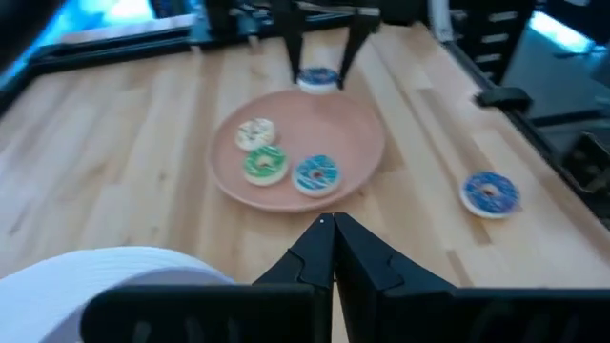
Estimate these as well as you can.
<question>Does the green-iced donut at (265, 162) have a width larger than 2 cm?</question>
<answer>yes</answer>
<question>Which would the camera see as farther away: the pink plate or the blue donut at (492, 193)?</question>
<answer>the pink plate</answer>
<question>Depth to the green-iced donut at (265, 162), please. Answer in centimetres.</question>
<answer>about 33.4 cm</answer>
